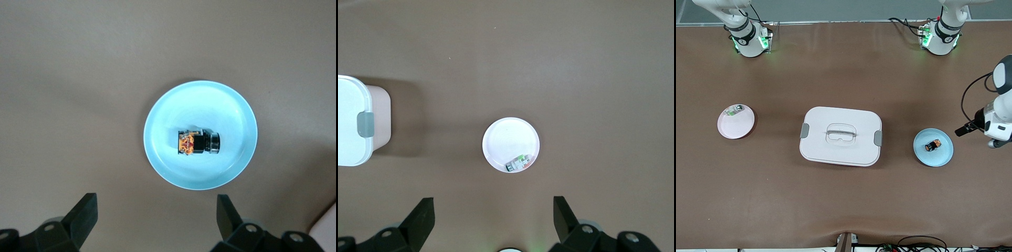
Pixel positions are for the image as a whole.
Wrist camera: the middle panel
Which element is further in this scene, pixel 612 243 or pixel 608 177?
pixel 608 177

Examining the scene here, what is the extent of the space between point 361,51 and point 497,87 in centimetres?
44.7

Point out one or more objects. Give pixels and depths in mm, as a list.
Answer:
- white lidded box (351, 121): 515 mm
- pale pink plate (506, 139): 667 mm

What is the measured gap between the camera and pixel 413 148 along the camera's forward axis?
685mm

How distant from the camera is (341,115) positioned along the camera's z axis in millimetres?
514

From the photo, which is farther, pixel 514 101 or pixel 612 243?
pixel 514 101

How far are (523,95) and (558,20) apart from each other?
0.25 m

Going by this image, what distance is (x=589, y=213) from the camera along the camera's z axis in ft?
2.33

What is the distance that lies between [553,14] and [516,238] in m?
0.76

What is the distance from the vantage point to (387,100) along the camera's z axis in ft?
2.06

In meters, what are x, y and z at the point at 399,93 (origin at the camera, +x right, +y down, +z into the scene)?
(-0.349, -0.107, 0.655)

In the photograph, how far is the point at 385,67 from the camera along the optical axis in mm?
641

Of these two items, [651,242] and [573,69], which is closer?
[651,242]

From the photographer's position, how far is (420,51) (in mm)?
630

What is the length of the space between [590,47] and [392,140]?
0.71 m

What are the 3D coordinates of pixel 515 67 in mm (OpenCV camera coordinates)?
(25, -185, 632)

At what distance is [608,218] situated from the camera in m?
0.71

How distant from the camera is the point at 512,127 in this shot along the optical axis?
2.160ft
